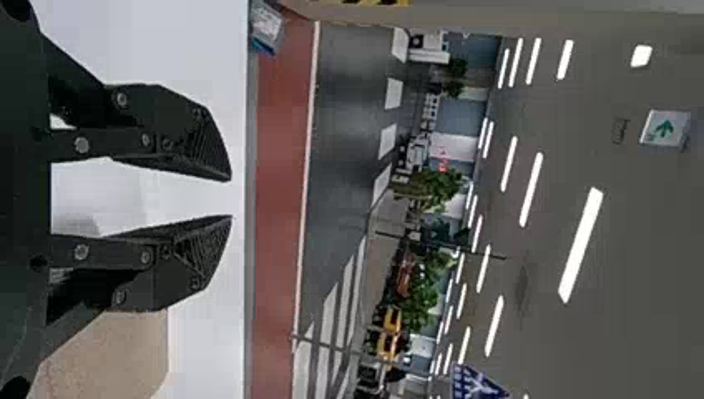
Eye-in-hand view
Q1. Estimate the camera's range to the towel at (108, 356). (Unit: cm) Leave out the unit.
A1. 30.0

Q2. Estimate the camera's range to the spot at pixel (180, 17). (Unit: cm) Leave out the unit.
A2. 36.5

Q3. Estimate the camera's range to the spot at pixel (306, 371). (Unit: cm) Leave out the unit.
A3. 432.6

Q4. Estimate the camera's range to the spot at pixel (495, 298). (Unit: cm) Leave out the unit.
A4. 718.1

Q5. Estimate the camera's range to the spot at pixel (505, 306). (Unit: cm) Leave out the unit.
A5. 633.2

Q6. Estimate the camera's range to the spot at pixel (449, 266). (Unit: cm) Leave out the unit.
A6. 1275.8

